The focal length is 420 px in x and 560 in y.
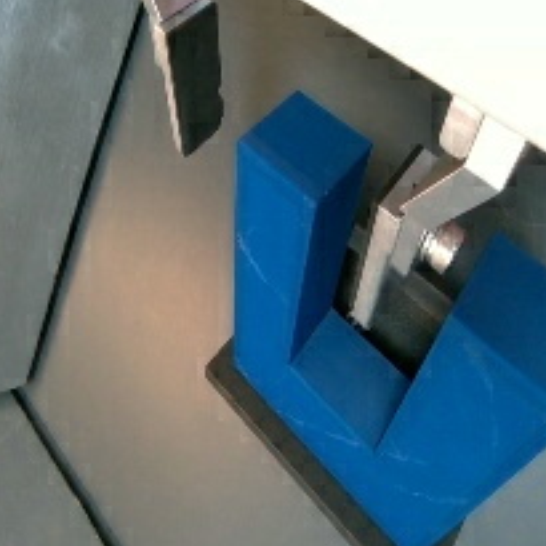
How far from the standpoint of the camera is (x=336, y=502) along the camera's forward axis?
0.574 ft

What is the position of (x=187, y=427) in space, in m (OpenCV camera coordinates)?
(-0.053, 0.072, 0.253)

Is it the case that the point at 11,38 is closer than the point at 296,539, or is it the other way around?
the point at 296,539

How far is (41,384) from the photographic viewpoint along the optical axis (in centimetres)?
31.6

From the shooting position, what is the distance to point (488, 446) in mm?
110

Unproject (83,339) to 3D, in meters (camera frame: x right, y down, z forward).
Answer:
(-0.137, 0.036, 0.293)

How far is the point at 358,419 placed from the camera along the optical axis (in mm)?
156

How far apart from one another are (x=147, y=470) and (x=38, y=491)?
3.76 inches

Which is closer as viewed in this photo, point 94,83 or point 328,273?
point 328,273

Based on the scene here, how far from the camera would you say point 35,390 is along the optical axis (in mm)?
319

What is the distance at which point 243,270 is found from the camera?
15.5 cm

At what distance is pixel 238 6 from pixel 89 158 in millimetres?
126

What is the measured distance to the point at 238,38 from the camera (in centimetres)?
23.4

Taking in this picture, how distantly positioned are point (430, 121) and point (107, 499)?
10.67 inches

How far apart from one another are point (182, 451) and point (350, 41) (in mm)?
199

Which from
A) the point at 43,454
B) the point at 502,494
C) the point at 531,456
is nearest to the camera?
the point at 531,456

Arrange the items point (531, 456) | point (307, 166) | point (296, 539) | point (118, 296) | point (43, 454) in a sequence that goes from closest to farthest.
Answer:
point (531, 456) < point (307, 166) < point (296, 539) < point (118, 296) < point (43, 454)

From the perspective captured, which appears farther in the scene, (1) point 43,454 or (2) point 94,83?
(1) point 43,454

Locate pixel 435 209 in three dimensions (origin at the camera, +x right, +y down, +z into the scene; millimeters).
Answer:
(37, -11, 98)

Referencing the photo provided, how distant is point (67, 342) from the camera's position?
0.988 ft

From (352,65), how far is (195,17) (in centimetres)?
9.3

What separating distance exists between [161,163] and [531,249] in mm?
200

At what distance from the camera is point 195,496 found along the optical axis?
0.822ft
